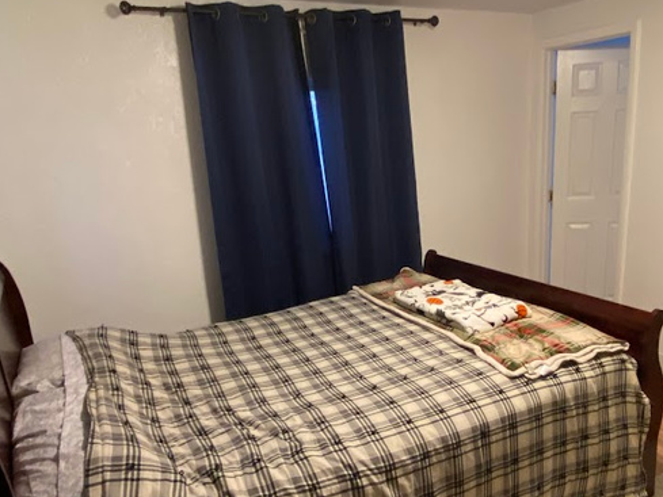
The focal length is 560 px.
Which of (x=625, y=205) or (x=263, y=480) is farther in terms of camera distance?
(x=625, y=205)

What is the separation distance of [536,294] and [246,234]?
1578mm

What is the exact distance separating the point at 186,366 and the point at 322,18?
2.00m

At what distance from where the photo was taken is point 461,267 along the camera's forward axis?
9.69 feet

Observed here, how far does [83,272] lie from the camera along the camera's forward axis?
10.1ft

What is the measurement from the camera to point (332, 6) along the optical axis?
3.38 m

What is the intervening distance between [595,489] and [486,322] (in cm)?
76

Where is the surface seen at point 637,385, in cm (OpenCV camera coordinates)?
(114, 51, 188)

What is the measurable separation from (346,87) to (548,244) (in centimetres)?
191

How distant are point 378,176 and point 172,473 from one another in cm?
226

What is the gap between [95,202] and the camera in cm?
305

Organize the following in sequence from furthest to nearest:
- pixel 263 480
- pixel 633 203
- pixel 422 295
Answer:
pixel 633 203
pixel 422 295
pixel 263 480

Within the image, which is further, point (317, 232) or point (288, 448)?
point (317, 232)

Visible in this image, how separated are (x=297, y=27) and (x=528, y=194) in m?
2.00

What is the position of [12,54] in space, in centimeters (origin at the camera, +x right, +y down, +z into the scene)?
(-137, -83, 285)

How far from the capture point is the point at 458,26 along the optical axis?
3.68 metres

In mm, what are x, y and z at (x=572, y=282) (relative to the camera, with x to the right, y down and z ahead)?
(1850, 267, 3999)

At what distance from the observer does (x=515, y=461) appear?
1.69 m

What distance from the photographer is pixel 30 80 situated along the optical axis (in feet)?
9.46

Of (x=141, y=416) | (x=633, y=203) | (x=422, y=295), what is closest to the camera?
(x=141, y=416)

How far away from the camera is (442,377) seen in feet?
6.20

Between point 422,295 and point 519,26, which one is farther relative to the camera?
point 519,26

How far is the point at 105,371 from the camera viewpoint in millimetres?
2065
